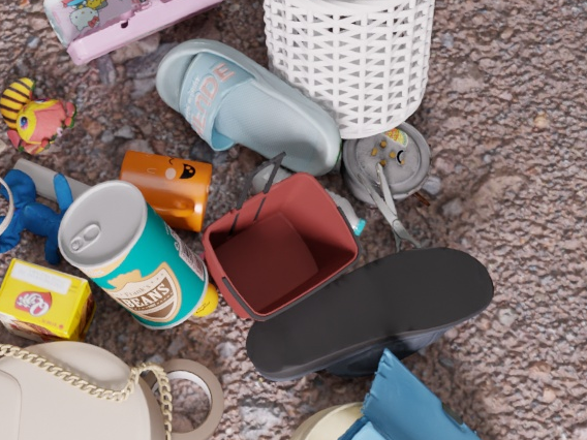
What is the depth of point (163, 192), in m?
1.013
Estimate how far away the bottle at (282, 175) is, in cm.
108.8
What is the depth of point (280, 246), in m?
0.915
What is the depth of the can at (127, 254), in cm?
99.0
